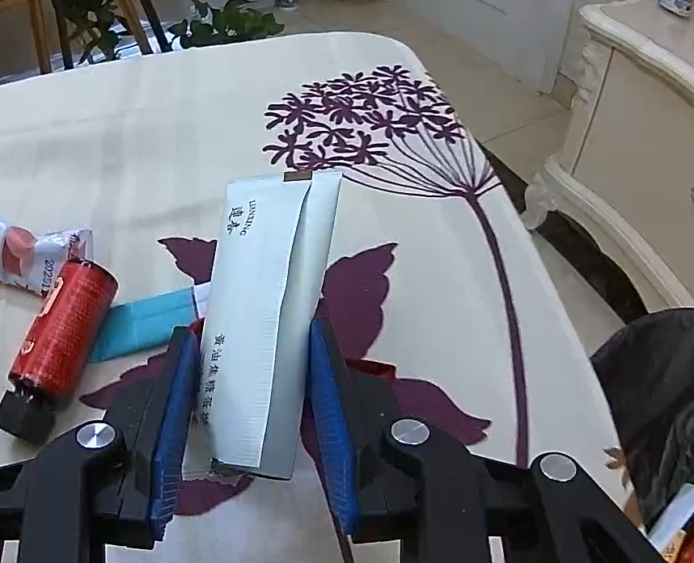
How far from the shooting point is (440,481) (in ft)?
0.24

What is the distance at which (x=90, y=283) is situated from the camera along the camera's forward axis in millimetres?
162

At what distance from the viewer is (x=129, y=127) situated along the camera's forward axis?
25.5 cm

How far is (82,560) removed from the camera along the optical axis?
0.164 feet

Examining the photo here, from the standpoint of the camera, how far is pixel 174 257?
20.1 cm

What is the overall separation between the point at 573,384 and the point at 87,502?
163 millimetres

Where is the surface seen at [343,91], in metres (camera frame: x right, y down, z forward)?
(0.000, -0.109, 0.274)

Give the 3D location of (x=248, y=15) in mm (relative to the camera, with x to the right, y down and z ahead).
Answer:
(-222, -648, 1072)

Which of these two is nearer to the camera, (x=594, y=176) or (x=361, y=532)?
(x=361, y=532)

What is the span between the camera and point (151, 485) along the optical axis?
0.07 meters

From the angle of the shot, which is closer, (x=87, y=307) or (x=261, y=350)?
(x=261, y=350)

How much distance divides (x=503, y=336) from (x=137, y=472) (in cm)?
14.2

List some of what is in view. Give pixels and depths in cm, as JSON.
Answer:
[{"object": "pale green wrapper", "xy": [272, 288], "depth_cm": 12.4}]

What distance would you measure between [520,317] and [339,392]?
0.12 metres

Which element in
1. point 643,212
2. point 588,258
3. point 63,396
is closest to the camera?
point 63,396

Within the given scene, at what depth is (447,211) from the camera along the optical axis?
21.9 cm

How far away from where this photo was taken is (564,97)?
139.9 centimetres

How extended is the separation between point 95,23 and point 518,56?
1297mm
